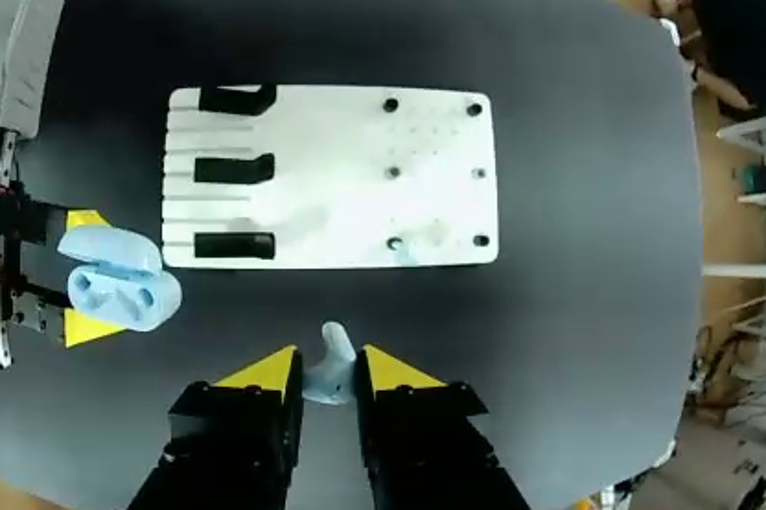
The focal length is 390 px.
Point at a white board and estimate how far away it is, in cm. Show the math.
Location: (374, 186)
Opposite edges: (330, 87), (330, 267)
Apparent size = 267 - 87 = 180 px
Real size ≈ 15.6 cm
Distance = focal length × real size / apparent size = 390 × 15.6 / 180 = 33.8 cm
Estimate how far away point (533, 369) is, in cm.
34.1
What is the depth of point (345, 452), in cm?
32.2
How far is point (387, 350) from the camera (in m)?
0.330
